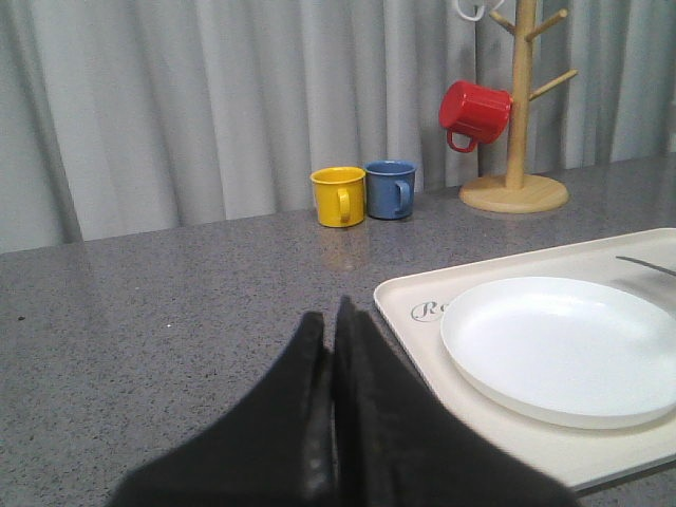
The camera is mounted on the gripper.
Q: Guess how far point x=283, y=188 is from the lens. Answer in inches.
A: It's about 31.8 inches away.
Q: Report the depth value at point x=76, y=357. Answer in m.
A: 0.472 meters or so.
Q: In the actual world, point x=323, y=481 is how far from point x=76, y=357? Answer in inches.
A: Approximately 18.8 inches.
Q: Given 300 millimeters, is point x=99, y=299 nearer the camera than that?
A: no
